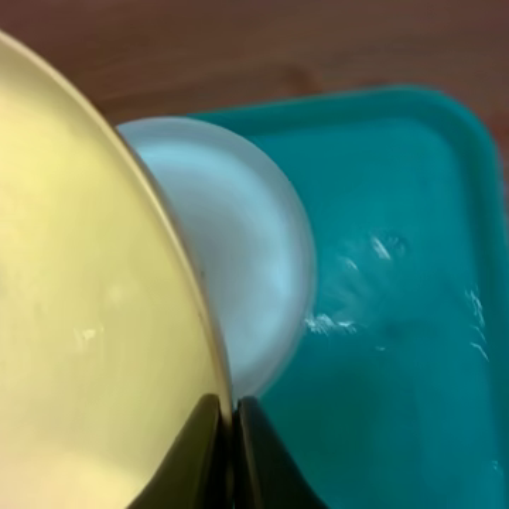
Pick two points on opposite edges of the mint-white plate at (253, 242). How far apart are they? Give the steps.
Physical size ≈ 15.7 cm
Edge pixels: (190, 118), (290, 357)
Size in pixels = √((290 - 190)² + (357 - 118)²) = 259 px
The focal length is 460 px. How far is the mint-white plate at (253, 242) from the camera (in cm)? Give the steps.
Depth = focal length · physical size / size in pixels = 460 · 15.7 / 259 = 27.9 cm
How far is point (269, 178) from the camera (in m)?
0.274
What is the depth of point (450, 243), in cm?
24.9
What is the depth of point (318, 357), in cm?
25.5
